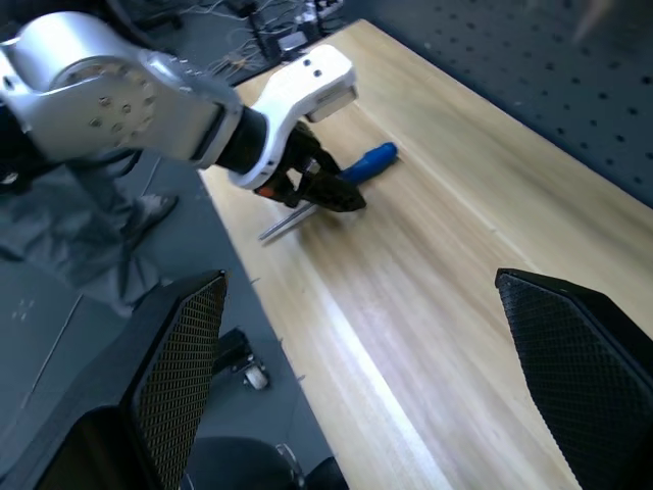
**The spot at pixel (182, 325): less than 14 cm from camera?
(A) Yes (B) No**
(A)

**Who is nearer to the camera, the spot at pixel (148, 371) or the spot at pixel (34, 254)?
(A) the spot at pixel (148, 371) (B) the spot at pixel (34, 254)**
(A)

**Could you work out the distance between the spot at pixel (479, 37) and the spot at pixel (182, 325)?
(A) 23.3 cm (B) 7.5 cm (C) 13.2 cm (D) 41.1 cm**
(D)

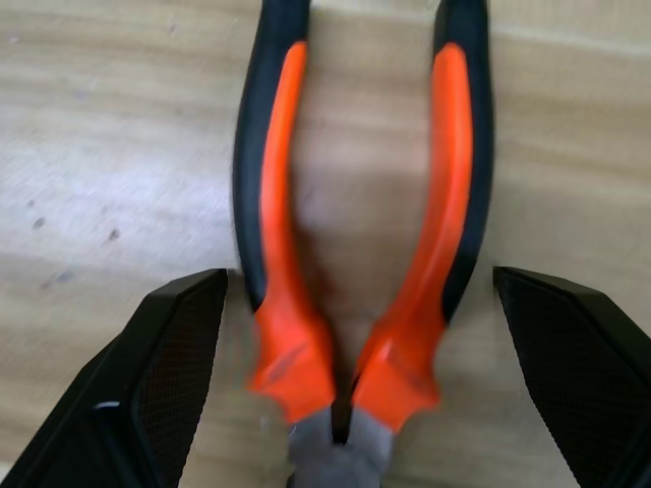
**The spot at pixel (242, 219): less than 20 cm from camera?
(A) Yes (B) No**
(A)

**Who is nearer to the camera, the spot at pixel (561, 415) or the spot at pixel (318, 140)?
(A) the spot at pixel (561, 415) (B) the spot at pixel (318, 140)**
(A)

**Could you work out the distance between the spot at pixel (318, 140) and the spot at pixel (344, 35)?
(A) 2.8 cm (B) 4.3 cm (C) 6.6 cm**
(A)

